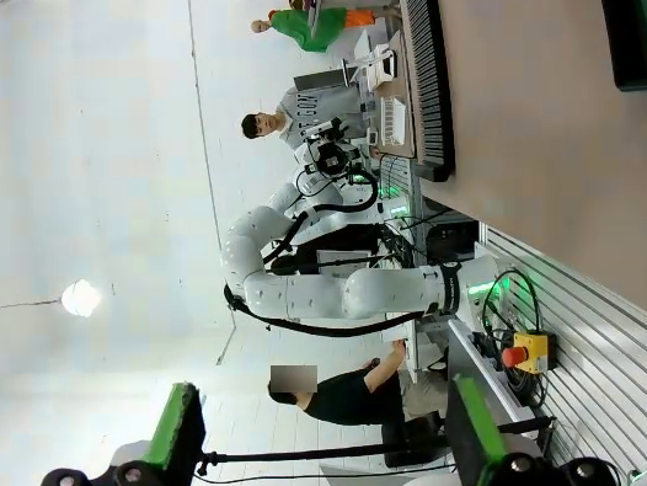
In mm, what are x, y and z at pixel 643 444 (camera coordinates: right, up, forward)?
(457, -275, 462)

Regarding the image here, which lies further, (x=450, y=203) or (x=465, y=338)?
(x=465, y=338)

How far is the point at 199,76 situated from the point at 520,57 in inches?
204.31

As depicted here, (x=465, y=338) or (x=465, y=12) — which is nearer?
(x=465, y=12)

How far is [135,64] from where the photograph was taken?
15.912ft

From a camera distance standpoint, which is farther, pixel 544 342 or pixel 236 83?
pixel 236 83

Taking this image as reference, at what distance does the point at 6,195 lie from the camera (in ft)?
16.02

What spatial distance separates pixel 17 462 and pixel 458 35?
486.0 centimetres

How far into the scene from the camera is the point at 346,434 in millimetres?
3621

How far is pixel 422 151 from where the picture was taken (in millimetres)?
1089

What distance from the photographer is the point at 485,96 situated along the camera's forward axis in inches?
26.65

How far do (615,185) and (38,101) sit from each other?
6.08 metres

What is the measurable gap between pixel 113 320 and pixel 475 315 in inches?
227.27

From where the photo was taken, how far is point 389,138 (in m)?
2.23

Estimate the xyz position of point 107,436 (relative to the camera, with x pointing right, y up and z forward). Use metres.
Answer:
(-2.141, -1.903, 3.748)

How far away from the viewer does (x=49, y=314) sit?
547.6 centimetres

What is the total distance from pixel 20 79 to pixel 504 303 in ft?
19.74

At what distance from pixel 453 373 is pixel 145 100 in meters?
5.00

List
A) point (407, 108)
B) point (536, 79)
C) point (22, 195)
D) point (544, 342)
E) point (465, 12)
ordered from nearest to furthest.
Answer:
1. point (536, 79)
2. point (465, 12)
3. point (544, 342)
4. point (407, 108)
5. point (22, 195)

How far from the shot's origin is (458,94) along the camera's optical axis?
80.5cm

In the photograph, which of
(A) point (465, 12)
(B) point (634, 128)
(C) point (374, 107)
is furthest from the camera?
(C) point (374, 107)

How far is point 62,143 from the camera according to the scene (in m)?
4.91

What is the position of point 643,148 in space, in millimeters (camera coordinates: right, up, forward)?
(281, 86, 312)
